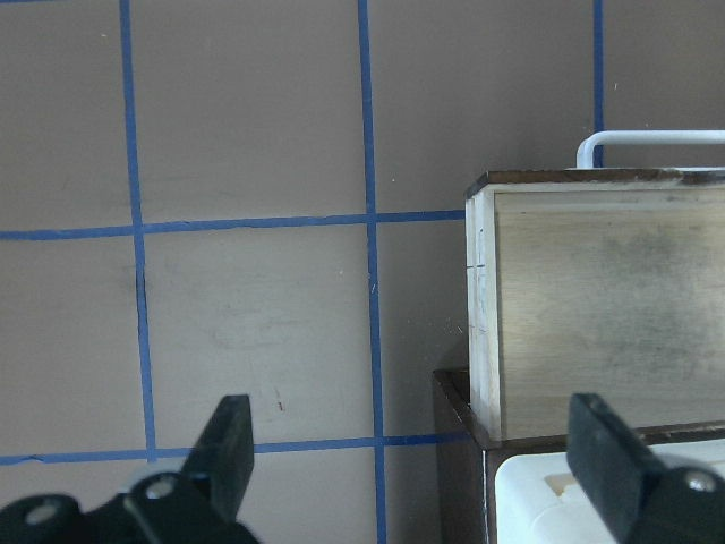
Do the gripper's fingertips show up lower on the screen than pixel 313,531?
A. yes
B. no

B. no

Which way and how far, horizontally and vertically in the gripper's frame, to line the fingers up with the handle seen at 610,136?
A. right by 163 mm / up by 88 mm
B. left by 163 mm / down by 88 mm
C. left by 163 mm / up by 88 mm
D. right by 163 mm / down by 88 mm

A. right by 163 mm / up by 88 mm

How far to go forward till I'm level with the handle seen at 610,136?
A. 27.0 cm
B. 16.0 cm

A. 27.0 cm

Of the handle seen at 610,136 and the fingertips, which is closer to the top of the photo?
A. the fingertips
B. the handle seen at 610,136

B. the handle seen at 610,136

